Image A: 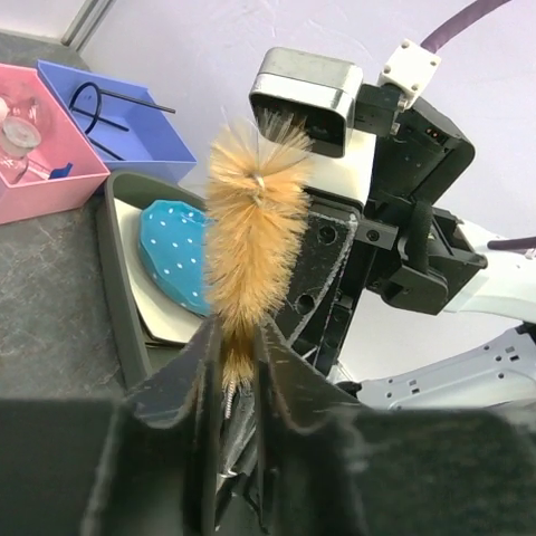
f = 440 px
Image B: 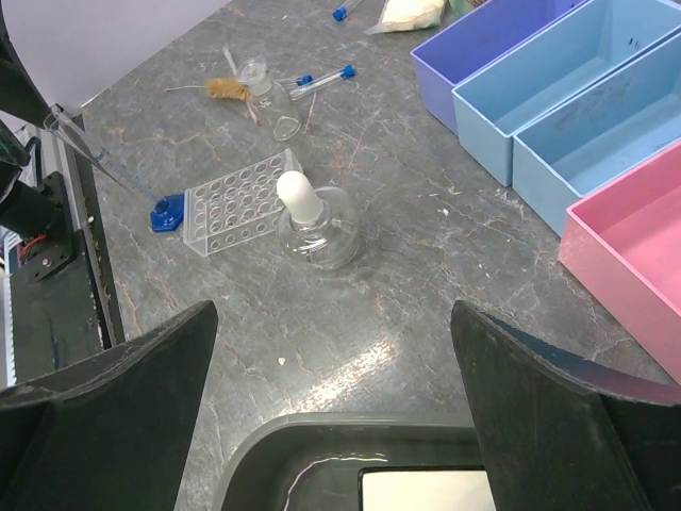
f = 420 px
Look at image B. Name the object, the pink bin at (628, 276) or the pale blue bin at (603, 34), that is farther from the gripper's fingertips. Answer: the pale blue bin
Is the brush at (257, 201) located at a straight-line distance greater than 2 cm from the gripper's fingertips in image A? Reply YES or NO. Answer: YES
